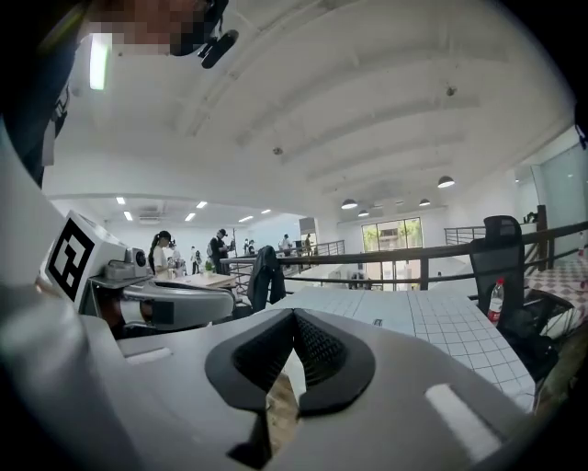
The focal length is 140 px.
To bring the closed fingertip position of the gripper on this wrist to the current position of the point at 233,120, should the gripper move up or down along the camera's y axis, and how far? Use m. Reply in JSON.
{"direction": "up", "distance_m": 2.161}

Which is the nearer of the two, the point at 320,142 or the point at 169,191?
the point at 169,191

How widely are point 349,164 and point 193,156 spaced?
3.846m

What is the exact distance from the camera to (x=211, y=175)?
2.312 meters

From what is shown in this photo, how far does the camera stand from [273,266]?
51.79 inches

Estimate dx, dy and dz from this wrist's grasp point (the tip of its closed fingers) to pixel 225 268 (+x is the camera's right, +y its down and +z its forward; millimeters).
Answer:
(-1232, 496, 2243)

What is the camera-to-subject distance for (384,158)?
3.249m

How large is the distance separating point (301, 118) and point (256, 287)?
2941 mm

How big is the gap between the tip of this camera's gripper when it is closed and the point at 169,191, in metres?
2.754

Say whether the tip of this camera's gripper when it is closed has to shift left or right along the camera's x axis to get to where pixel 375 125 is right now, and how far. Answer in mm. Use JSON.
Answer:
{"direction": "right", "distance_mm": 1769}

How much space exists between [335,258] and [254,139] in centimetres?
288.7

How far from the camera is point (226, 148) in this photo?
2.462 metres

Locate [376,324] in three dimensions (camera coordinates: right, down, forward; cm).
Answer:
(37.3, 39.1, 51.7)

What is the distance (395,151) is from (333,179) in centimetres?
208.6

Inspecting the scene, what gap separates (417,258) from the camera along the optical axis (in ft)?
2.611

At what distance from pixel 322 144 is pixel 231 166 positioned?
2113mm

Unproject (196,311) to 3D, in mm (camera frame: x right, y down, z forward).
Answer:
(-75, 57, 87)

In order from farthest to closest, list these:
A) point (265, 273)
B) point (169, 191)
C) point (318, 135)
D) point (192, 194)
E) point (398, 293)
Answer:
point (318, 135), point (192, 194), point (169, 191), point (265, 273), point (398, 293)

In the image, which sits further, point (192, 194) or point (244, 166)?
point (244, 166)

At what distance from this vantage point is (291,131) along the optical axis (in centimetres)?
247.0

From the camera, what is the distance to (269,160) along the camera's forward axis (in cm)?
330.1

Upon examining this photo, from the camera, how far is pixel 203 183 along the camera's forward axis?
2.206m

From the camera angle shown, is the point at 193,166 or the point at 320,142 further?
the point at 320,142

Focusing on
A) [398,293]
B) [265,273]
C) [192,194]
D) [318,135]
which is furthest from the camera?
[318,135]

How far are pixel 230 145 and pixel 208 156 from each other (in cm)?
58.4

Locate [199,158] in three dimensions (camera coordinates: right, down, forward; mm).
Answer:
(-1748, -1475, 2093)

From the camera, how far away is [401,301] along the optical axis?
2.100 ft
